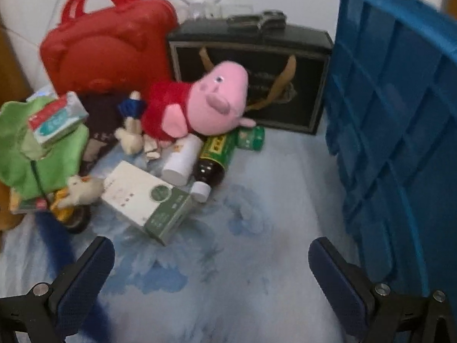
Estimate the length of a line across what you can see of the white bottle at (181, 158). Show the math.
Physical span ≈ 3.9 cm
Endpoints: (170, 153), (194, 164)
Span in pixels = √((194 - 170)² + (164 - 153)²) = 26 px
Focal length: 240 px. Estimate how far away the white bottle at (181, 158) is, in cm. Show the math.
Depth = focal length · physical span / span in pixels = 240 · 3.9 / 26 = 36.0 cm
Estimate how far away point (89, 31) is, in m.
0.33
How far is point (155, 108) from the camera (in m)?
0.36
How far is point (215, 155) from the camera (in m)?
0.33
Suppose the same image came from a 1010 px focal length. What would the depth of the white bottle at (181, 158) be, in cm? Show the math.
Depth = focal length · physical span / span in pixels = 1010 · 3.9 / 26 = 151.5 cm
